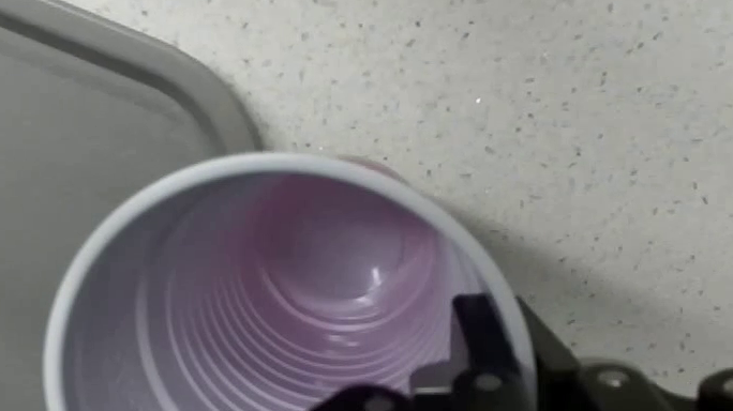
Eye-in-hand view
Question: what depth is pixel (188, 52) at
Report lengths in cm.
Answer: 30.0 cm

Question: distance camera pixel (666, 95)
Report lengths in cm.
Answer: 30.9 cm

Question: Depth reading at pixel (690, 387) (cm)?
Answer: 35.6 cm

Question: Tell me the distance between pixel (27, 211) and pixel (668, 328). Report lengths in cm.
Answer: 27.7 cm

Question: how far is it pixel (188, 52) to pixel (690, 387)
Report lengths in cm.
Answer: 26.4 cm

